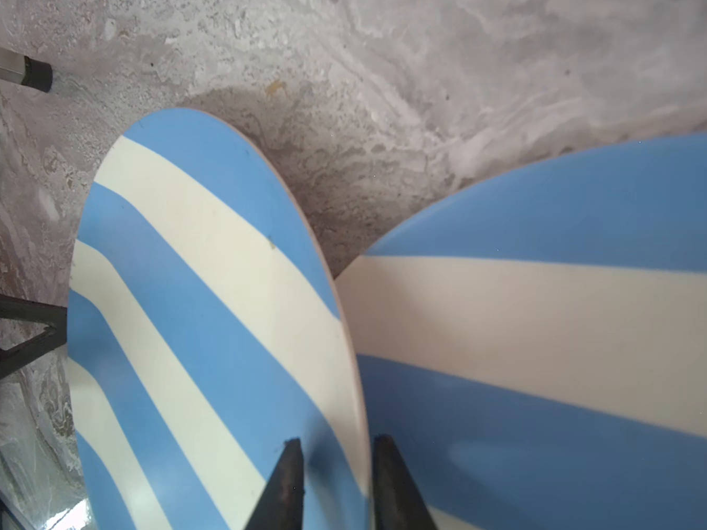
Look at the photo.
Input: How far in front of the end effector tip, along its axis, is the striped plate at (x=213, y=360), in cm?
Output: About 3.9 centimetres.
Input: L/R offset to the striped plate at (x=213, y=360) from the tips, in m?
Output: 0.046 metres to the left.
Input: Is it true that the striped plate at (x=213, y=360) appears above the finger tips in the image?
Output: Yes.
